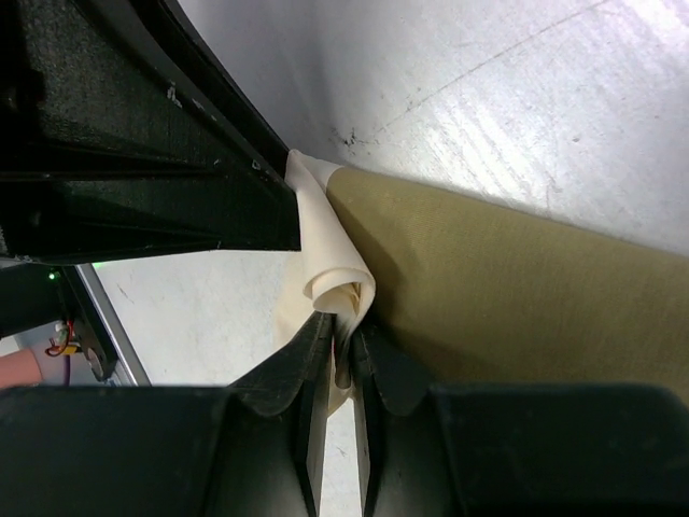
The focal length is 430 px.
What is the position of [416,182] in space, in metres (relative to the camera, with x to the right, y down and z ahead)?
(0.022, -0.022, 0.124)

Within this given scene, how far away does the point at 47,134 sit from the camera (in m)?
0.10

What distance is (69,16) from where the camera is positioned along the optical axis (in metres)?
0.09

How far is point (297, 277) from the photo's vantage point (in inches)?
6.13

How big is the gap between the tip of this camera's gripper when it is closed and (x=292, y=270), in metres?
0.02

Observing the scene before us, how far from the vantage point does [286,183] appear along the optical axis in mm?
124

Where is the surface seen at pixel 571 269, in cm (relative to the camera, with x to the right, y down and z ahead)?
(5.2, 0.3, 9.5)

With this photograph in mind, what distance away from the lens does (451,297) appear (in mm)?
114

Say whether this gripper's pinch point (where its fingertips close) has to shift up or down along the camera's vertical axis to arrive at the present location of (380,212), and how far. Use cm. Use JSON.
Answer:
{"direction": "up", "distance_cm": 3.2}

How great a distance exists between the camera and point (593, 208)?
94mm

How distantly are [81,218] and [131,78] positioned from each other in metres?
0.04

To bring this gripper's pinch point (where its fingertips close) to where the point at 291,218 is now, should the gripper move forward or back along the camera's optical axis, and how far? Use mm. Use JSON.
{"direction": "back", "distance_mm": 22}

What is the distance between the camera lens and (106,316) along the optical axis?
1.233 ft

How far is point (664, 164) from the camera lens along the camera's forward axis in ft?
0.27

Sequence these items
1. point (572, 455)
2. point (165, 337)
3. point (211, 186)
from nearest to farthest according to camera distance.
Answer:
point (572, 455) → point (211, 186) → point (165, 337)

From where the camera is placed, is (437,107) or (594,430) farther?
(437,107)

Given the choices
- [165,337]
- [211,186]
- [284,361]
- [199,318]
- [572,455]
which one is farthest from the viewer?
[165,337]

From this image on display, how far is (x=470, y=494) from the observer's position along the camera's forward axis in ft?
0.10

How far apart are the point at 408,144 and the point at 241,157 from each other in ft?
0.15

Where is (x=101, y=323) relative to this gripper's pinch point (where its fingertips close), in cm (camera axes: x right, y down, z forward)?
(-21.7, 4.2, 23.6)

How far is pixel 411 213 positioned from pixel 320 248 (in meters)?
0.03

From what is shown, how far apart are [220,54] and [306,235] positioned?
96 mm

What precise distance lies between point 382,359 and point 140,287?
25.6 centimetres

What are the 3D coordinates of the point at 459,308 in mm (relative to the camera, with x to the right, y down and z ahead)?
(31, 14, 113)

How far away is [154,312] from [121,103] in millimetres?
223

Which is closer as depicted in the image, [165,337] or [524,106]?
[524,106]

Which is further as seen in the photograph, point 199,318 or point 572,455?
point 199,318
